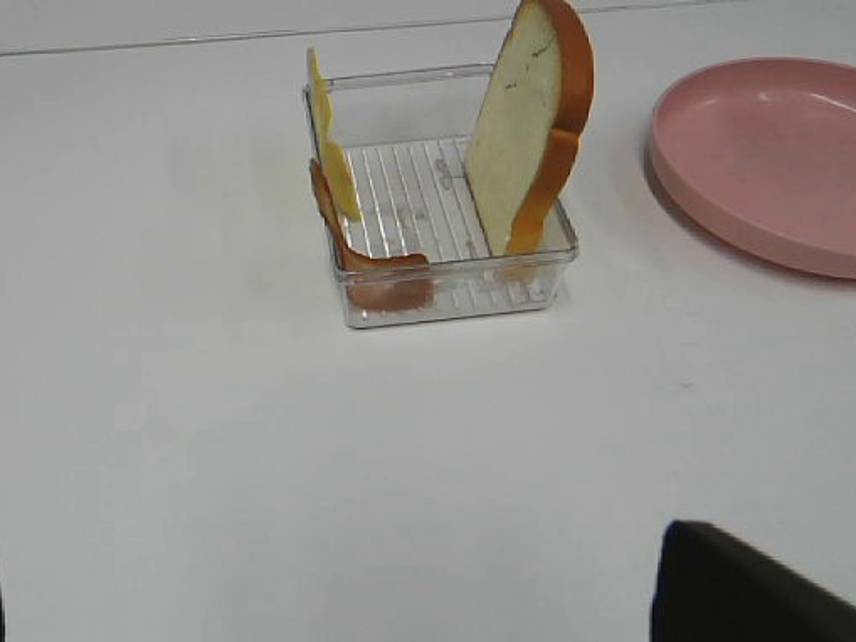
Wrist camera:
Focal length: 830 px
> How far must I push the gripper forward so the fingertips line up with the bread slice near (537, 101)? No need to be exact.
About 36cm.
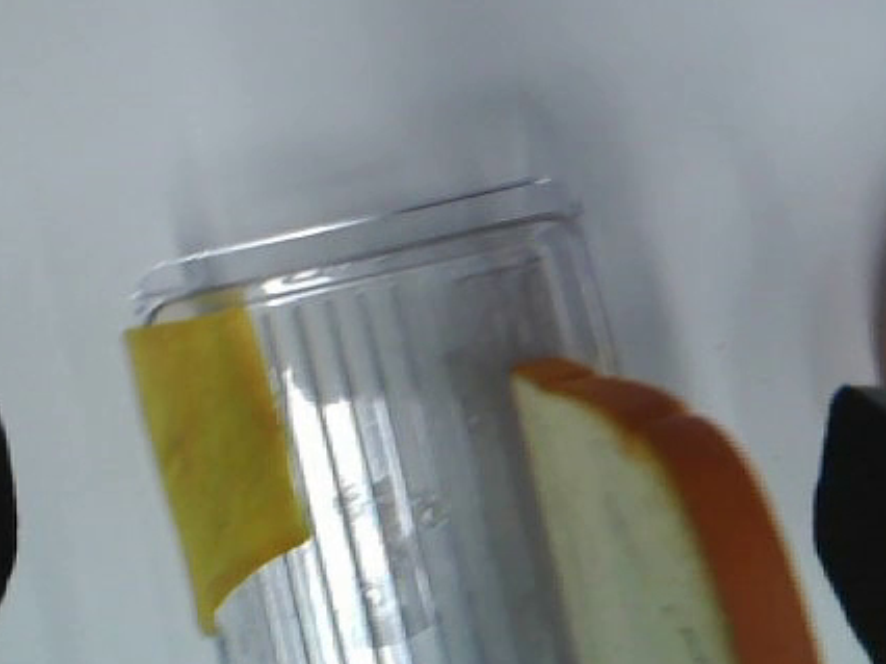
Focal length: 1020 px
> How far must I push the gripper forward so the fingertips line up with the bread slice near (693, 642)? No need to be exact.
About 7cm.
